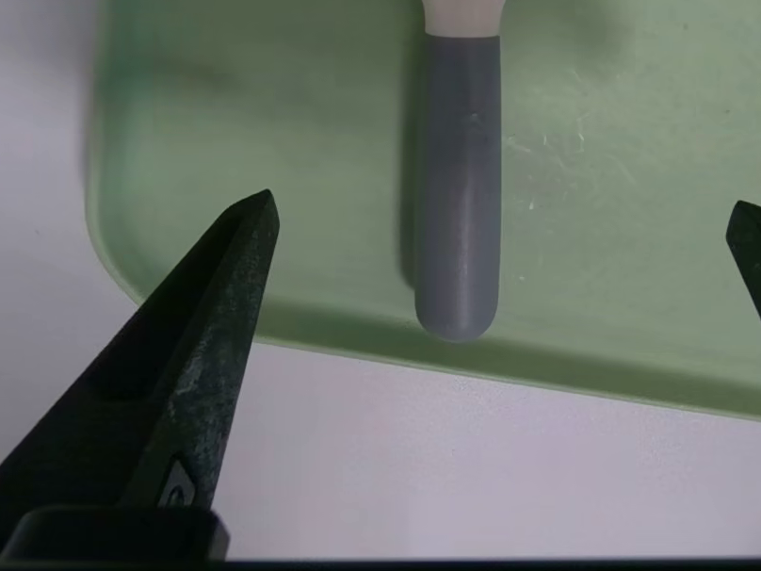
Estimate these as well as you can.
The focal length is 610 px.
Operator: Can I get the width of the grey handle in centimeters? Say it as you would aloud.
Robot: two centimetres
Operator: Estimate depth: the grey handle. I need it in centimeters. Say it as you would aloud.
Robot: sixteen centimetres
